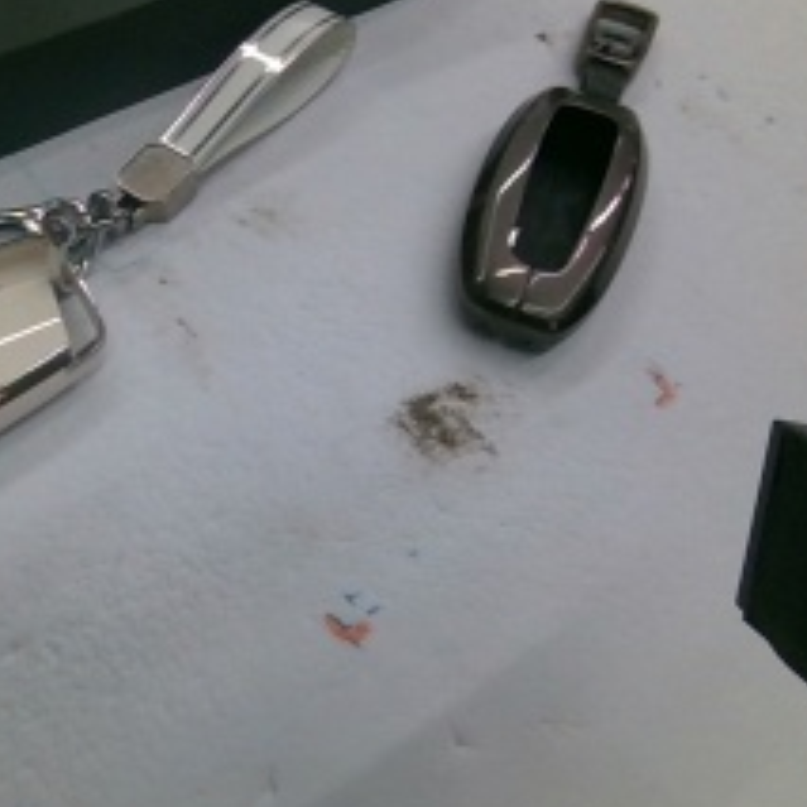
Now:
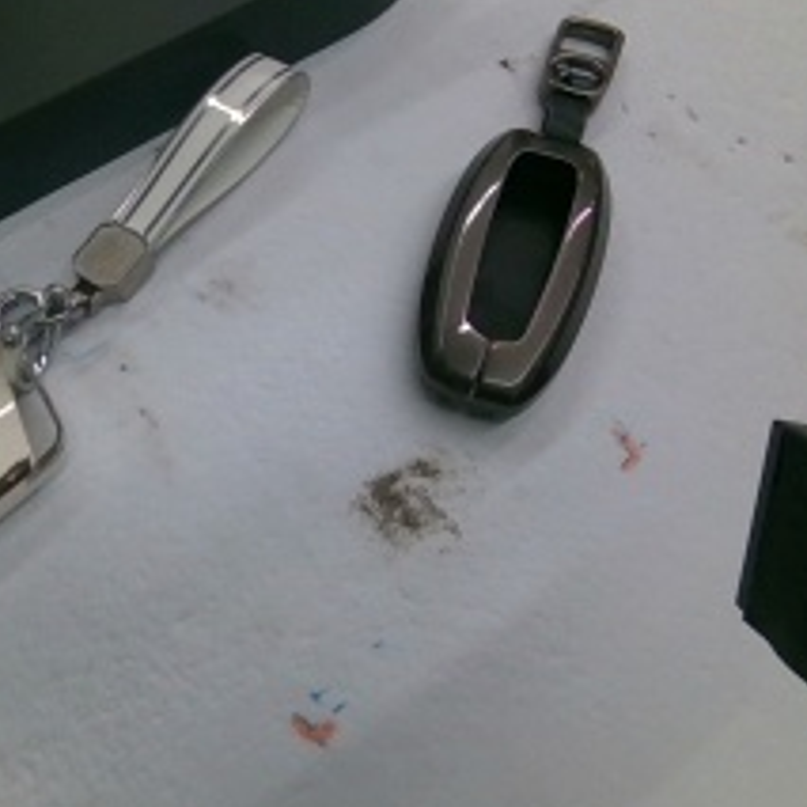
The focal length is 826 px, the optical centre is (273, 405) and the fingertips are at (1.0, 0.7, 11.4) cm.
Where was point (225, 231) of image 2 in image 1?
[267, 165]
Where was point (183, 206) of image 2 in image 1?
[228, 136]
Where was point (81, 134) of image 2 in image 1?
[130, 61]
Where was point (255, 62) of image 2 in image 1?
[301, 9]
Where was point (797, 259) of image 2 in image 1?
out of view
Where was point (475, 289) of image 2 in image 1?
[516, 229]
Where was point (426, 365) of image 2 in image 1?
[466, 295]
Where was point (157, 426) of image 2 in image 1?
[195, 336]
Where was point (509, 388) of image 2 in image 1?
[549, 316]
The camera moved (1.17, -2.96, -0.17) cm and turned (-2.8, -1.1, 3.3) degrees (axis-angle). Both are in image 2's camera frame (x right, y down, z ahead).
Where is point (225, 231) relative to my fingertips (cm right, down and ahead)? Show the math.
Same point in image 1: (267, 165)
Lens distortion: small
With the camera's turn undone = (267, 165) rotated by (2.8, 1.1, -3.3) degrees = (268, 121)
Parallax in y = 121 − 231 = -110 px
Pixels from centre = 121 − 405 = -284 px
Depth = (focal length × move down − pixels from centre × move ahead) ÷ parallax = (826 × (-2.96) − (-284) × (-0.17)) ÷ (-110) = (-2444.96 − 48.28) ÷ (-110) = -2493.24 ÷ (-110) = 22.7 cm
Right of the camera = (x − centre x) × depth ÷ focal length = (225 − 273) × 22.7 ÷ 826 = -1.3 cm
Down from the camera = (y − centre y) × depth ÷ focal length = (231 − 405) × 22.7 ÷ 826 = -4.8 cm
Offset = (right, down, depth) − fingertips = (-1.3, -4.8, 22.7) − (1.0, 0.7, 11.4) = (-2.3, -5.5, 11.3) cm
If I closed now, would that point be between the fingertips? no
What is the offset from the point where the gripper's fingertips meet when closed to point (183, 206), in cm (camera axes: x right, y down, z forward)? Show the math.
Same point in image 1: (228, 136)
Lens distortion: small
With the camera's turn undone = (228, 136) rotated by (2.8, 1.1, -3.3) degrees = (226, 94)
Parallax in y = 94 − 206 = -112 px
Pixels from centre = 94 − 405 = -311 px
Depth = (focal length × move down − pixels from centre × move ahead) ÷ parallax = (826 × (-2.96) − (-311) × (-0.17)) ÷ (-112) = (-2444.96 − 52.87) ÷ (-112) = -2497.83 ÷ (-112) = 22.3 cm
Right of the camera = (x − centre x) × depth ÷ focal length = (183 − 273) × 22.3 ÷ 826 = -2.4 cm
Down from the camera = (y − centre y) × depth ÷ focal length = (206 − 405) × 22.3 ÷ 826 = -5.4 cm
Offset = (right, down, depth) − fingertips = (-2.4, -5.4, 22.3) − (1.0, 0.7, 11.4) = (-3.4, -6.1, 10.9) cm
If I closed now, would that point be between the fingertips? no
